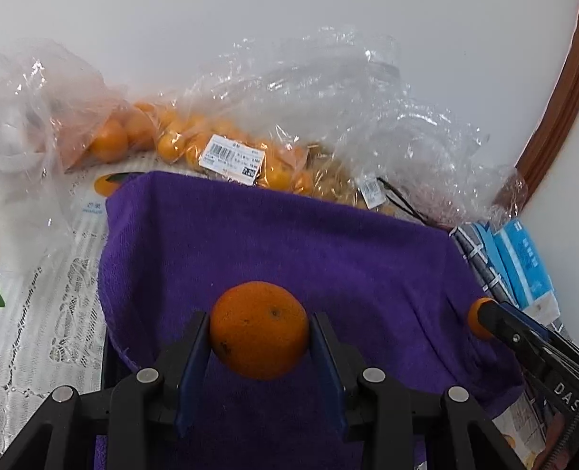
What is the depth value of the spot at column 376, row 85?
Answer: roughly 337mm
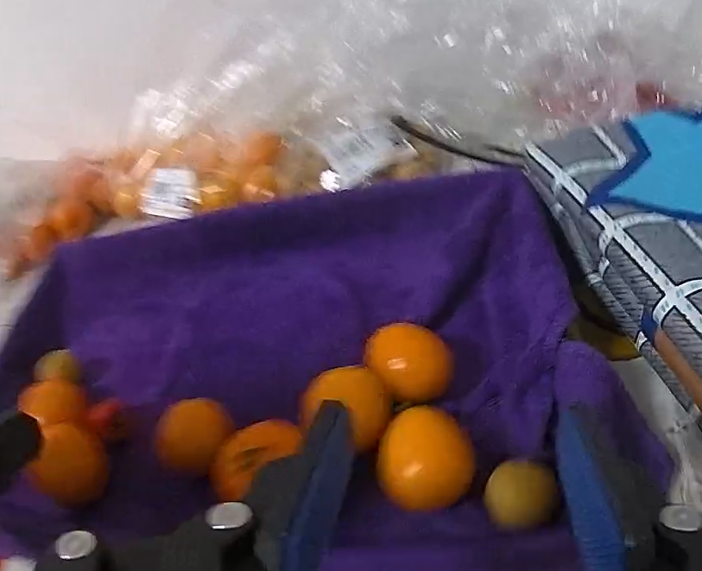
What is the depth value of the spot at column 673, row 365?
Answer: roughly 176mm
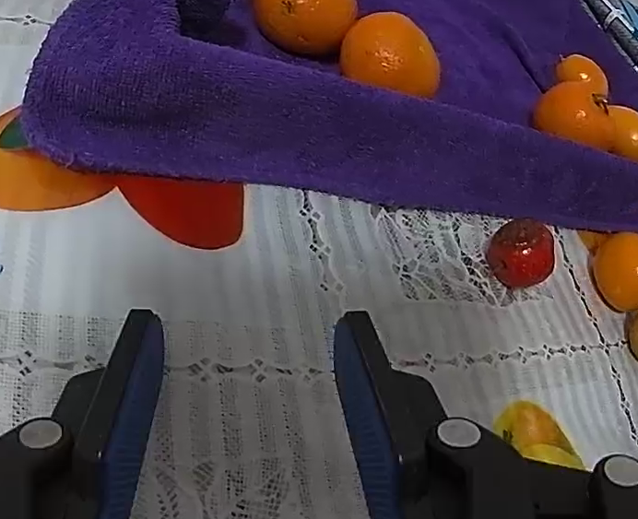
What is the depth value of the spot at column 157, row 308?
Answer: roughly 134mm
